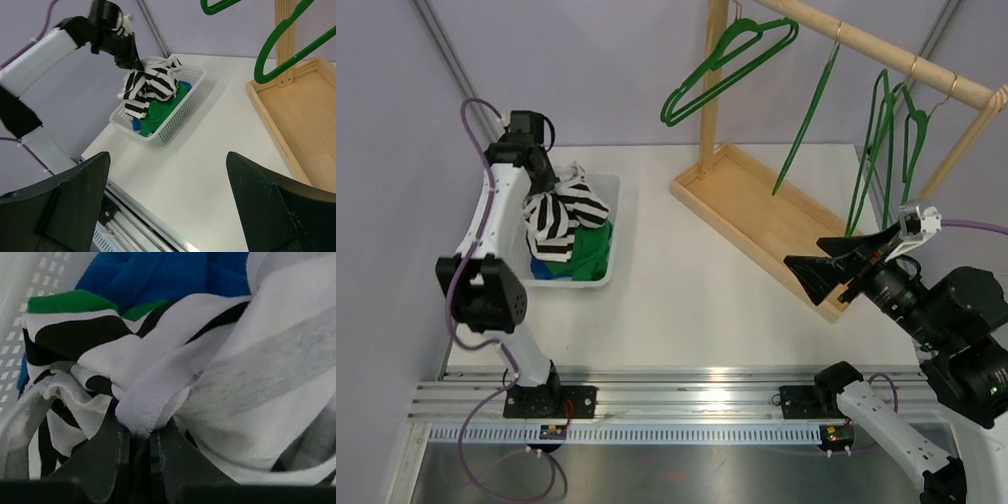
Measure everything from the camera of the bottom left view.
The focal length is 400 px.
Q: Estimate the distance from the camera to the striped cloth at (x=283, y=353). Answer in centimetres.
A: roughly 13.3 cm
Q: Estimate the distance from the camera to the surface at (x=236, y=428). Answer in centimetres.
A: roughly 13.0 cm
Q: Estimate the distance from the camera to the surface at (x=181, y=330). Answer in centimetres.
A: roughly 13.6 cm
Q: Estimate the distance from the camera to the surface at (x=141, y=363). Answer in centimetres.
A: roughly 13.1 cm
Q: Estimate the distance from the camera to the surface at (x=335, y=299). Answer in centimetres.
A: roughly 14.5 cm
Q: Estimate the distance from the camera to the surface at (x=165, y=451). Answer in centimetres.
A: roughly 9.4 cm
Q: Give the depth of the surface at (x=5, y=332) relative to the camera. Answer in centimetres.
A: roughly 25.6 cm
